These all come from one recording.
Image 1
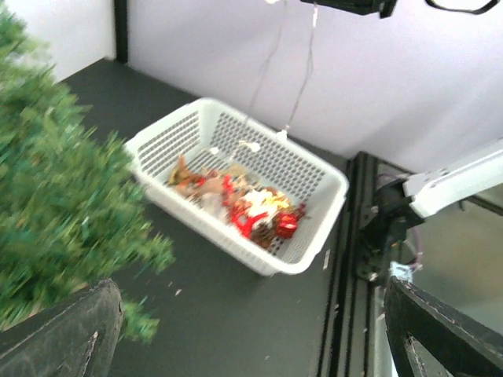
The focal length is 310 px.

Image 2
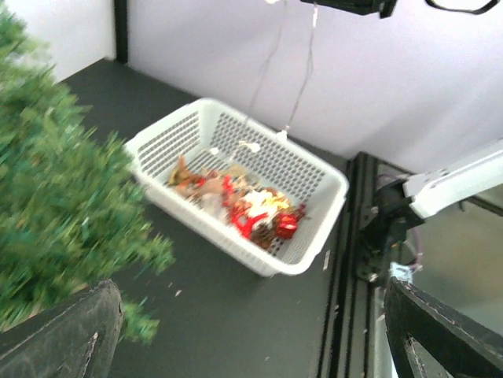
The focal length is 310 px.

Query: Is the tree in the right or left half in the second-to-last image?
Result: left
